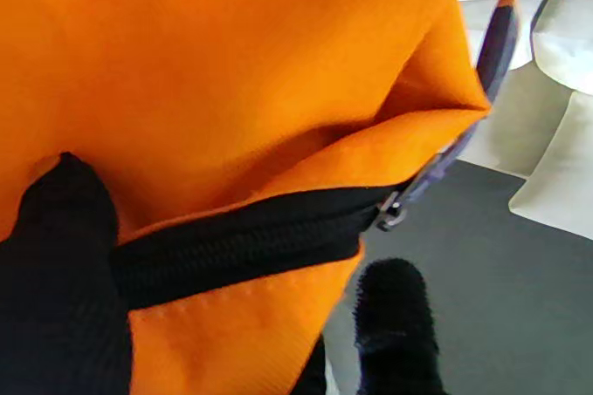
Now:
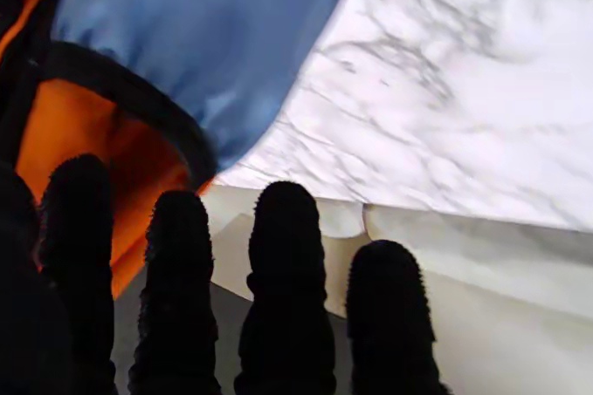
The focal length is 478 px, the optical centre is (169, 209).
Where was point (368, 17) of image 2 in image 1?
out of view
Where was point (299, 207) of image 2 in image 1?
moved
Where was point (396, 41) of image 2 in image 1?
out of view
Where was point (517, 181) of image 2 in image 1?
out of view
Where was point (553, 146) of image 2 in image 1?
out of view
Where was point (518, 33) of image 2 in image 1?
out of view
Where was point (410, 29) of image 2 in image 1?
out of view
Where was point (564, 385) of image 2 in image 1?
out of view
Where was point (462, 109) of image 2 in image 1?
out of view
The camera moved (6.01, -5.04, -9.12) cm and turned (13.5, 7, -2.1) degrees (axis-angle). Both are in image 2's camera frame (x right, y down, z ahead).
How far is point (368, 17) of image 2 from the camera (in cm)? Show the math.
Same point in image 1: out of view, so can't triangulate
Depth ≈ 24.6 cm
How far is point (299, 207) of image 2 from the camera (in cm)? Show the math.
Same point in image 1: it moved, so can't triangulate
Depth ≈ 13.4 cm
